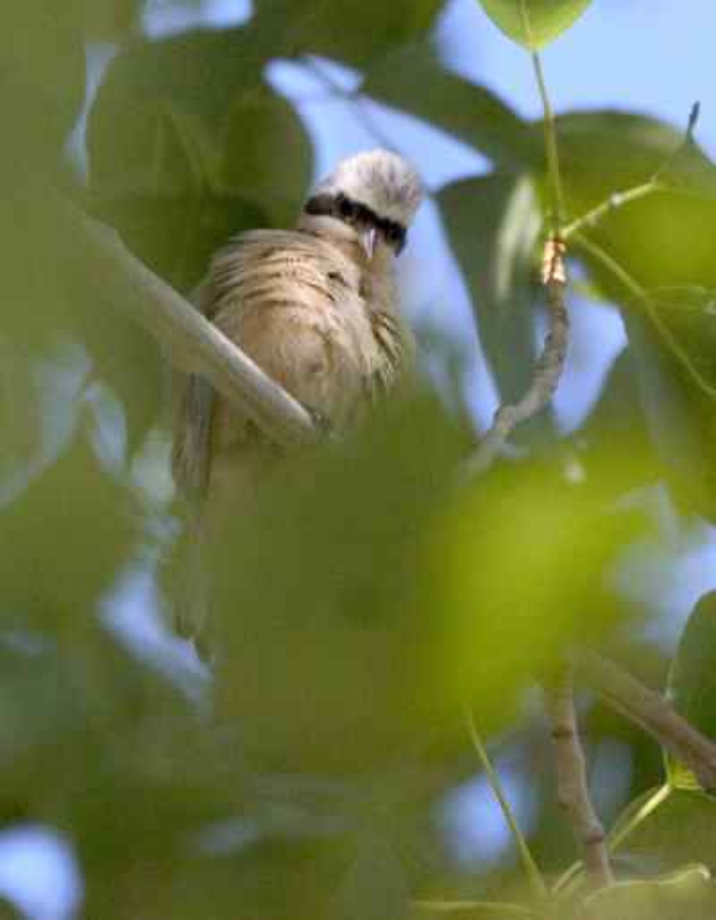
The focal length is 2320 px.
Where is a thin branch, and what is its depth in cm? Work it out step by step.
Pixel: (187, 332)
Edges: (61, 208), (305, 441)
Size in the image = √((305 - 61)² + (441 - 208)²) = 337 px
Real size ≈ 6.5 cm
Depth = focal length × real size / size in the image = 2320 × 6.5 / 337 = 44.7 cm
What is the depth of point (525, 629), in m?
0.254
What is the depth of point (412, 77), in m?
0.576
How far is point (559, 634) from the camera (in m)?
0.255
